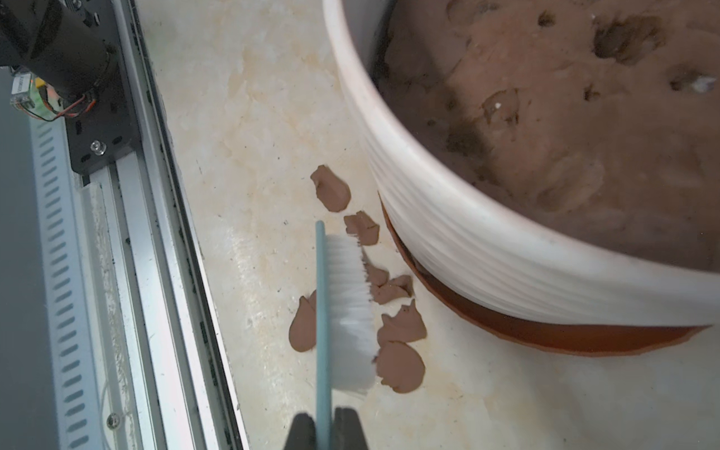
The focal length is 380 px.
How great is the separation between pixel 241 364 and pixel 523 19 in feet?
0.835

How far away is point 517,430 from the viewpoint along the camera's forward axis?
0.236m

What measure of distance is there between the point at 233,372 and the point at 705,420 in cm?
27.4

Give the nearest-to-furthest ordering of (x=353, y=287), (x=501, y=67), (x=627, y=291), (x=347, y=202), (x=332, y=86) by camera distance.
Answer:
1. (x=627, y=291)
2. (x=353, y=287)
3. (x=501, y=67)
4. (x=347, y=202)
5. (x=332, y=86)

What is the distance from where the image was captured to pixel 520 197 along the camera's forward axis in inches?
5.72

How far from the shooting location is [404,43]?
0.166 meters

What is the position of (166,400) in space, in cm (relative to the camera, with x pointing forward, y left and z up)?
(27.1, 14.5, -12.1)

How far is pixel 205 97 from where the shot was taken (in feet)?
1.060

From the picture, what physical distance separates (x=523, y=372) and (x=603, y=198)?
0.138 metres

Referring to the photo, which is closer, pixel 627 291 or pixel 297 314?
pixel 627 291

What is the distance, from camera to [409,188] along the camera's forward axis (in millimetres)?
109

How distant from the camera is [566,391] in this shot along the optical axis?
237 millimetres

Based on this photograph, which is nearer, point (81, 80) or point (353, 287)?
point (353, 287)

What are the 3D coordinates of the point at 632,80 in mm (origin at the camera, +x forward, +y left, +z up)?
(146, -98, 50)

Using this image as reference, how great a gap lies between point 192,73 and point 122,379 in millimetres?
252

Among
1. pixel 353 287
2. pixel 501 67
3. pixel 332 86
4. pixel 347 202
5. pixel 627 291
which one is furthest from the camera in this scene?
pixel 332 86

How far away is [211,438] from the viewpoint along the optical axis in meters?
0.258

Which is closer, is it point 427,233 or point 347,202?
point 427,233

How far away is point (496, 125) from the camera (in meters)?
0.152

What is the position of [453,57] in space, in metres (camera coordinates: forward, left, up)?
(0.161, -0.039, 0.067)

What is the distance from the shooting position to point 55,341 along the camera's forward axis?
29.4 cm

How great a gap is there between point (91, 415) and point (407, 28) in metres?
0.336

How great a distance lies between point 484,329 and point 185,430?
0.703 ft
